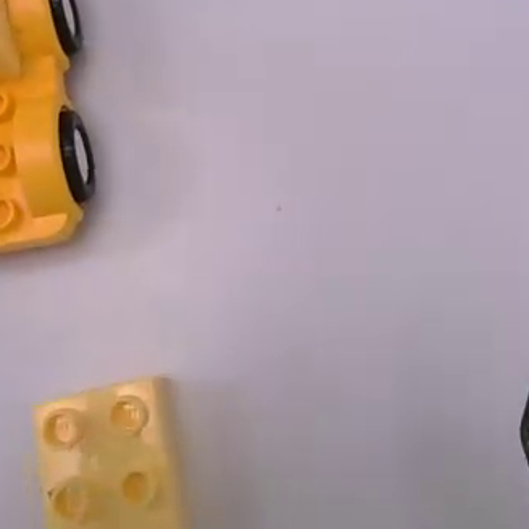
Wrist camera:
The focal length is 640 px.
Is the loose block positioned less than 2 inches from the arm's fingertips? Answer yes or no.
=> no
